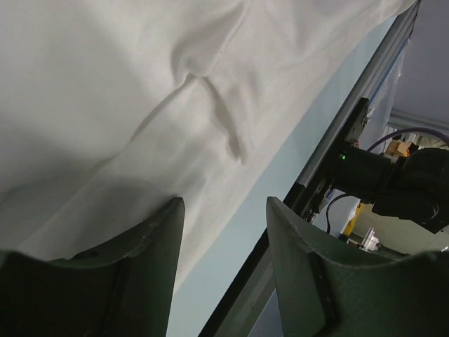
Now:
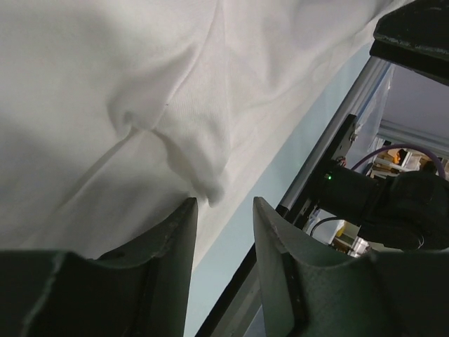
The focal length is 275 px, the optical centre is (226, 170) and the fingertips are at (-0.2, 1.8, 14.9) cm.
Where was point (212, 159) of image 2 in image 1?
[249, 112]
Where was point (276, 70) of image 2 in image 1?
[303, 35]
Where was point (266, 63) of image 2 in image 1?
[295, 29]
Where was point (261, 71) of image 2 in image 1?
[291, 34]
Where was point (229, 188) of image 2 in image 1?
[258, 150]
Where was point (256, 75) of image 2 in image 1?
[287, 37]
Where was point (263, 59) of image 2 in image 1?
[293, 24]
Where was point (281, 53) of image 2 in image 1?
[308, 19]
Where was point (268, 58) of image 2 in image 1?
[296, 24]
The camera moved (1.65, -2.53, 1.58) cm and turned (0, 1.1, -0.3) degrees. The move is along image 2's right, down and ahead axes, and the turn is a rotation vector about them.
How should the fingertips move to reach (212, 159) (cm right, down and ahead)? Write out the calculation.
Match in image 1: (249, 112)
Lens distortion: small
Corrected for the turn = (249, 112) rotated by (0, -1.1, 0.3) degrees = (244, 112)
Shift in y = 112 − 159 = -47 px
Pixels from centre = 112 − 170 = -58 px
Depth = (focal length × move down − pixels from centre × move ahead) / shift = (275 × (-2.53) − (-58) × 1.58) / (-47) = (-695.75 − (-91.64)) / (-47) = -604.11 / (-47) = 12.9 cm
Right of the camera = (x − centre x) × depth / focal length = (212 − 226) × 12.9 / 275 = -0.7 cm
Down from the camera = (y − centre y) × depth / focal length = (159 − 170) × 12.9 / 275 = -0.5 cm
Offset = (right, down, depth) − fingertips = (-0.7, -0.5, 12.9) − (-0.2, 1.8, 14.9) = (-0.5, -2.3, -2.0) cm
Between the fingers? no
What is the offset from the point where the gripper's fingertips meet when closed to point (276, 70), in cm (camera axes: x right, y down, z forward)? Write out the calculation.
Match in image 1: (303, 35)
Lens distortion: small
Corrected for the turn = (303, 35) rotated by (0, -1.1, 0.3) degrees = (298, 36)
Shift in y = 36 − 70 = -34 px
Pixels from centre = 36 − 170 = -134 px
Depth = (focal length × move down − pixels from centre × move ahead) / shift = (275 × (-2.53) − (-134) × 1.58) / (-34) = (-695.75 − (-211.72)) / (-34) = -484.03 / (-34) = 14.2 cm
Right of the camera = (x − centre x) × depth / focal length = (276 − 226) × 14.2 / 275 = 2.6 cm
Down from the camera = (y − centre y) × depth / focal length = (70 − 170) × 14.2 / 275 = -5.2 cm
Offset = (right, down, depth) − fingertips = (2.6, -5.2, 14.2) − (-0.2, 1.8, 14.9) = (2.8, -7.0, -0.7) cm
Between the fingers? no
